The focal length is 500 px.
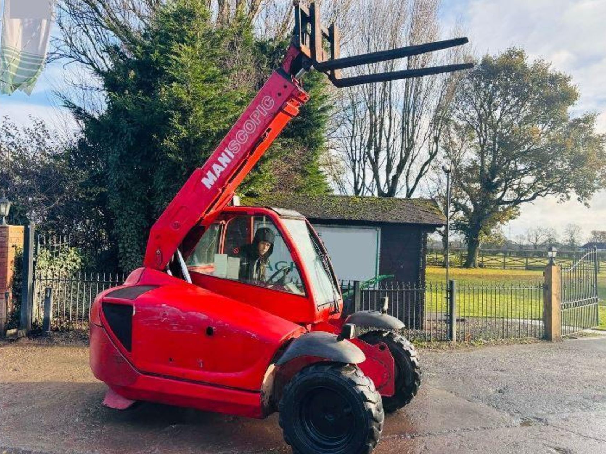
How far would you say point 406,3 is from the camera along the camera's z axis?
2583cm

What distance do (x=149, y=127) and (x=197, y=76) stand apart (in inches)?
63.6

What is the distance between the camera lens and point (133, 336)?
16.0 ft

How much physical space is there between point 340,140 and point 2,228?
2212 centimetres

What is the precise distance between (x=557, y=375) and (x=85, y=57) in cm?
1580

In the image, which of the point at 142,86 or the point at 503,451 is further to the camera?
the point at 142,86

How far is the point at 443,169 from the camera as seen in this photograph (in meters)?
22.9

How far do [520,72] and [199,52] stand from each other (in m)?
25.3

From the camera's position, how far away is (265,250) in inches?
202

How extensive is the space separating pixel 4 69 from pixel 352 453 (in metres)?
14.0

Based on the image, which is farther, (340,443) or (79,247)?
(79,247)

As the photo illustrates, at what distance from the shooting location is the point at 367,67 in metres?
25.9

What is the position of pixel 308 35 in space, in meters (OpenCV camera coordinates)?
(0.05, -1.99, 5.22)

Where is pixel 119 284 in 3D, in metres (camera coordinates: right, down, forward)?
(-3.79, 1.18, 10.36)

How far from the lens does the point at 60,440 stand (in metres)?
4.64

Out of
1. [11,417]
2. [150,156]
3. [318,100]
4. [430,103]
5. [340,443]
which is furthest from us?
[430,103]

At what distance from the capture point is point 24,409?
17.9 ft

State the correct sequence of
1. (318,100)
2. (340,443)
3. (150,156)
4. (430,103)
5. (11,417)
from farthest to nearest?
(430,103) → (318,100) → (150,156) → (11,417) → (340,443)

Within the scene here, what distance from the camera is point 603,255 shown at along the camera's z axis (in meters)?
43.8

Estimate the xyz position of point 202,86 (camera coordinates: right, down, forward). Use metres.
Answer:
(-2.28, -3.19, 11.39)

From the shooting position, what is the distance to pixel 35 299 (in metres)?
9.37

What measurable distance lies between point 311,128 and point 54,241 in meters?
8.92

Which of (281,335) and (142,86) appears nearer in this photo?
(281,335)
